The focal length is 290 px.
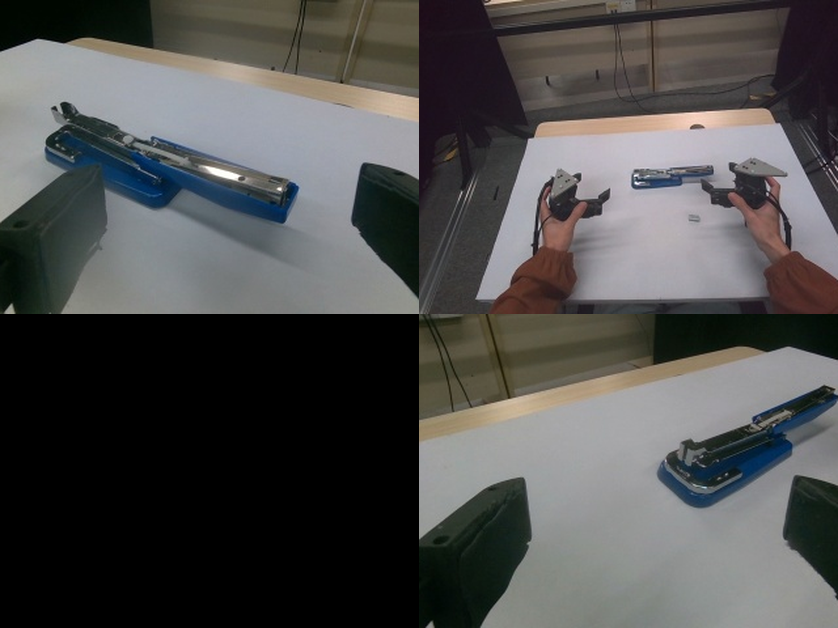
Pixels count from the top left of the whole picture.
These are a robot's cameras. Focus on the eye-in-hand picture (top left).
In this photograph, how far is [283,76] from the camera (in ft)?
1.359

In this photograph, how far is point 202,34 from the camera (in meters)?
1.501

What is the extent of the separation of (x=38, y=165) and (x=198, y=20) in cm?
142.1

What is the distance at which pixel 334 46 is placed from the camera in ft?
4.159

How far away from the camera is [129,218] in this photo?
0.196 metres

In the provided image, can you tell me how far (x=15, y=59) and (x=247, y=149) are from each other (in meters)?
0.432

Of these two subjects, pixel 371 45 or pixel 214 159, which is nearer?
pixel 214 159

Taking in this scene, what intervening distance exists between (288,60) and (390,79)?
44.2 centimetres

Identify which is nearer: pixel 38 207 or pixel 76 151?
pixel 38 207

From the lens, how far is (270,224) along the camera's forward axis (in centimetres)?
18.9

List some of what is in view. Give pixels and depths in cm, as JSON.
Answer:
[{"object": "stapler", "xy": [169, 168], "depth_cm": 18.9}]

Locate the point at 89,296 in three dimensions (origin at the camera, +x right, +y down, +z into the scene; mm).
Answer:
(-66, 77, 154)

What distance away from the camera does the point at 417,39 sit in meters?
1.123

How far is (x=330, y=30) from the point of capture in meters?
1.236

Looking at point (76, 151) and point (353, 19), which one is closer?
point (76, 151)

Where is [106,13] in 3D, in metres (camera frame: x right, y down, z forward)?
(-0.375, -0.524, 1.024)

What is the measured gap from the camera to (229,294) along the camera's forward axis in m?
0.154

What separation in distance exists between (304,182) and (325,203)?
23mm
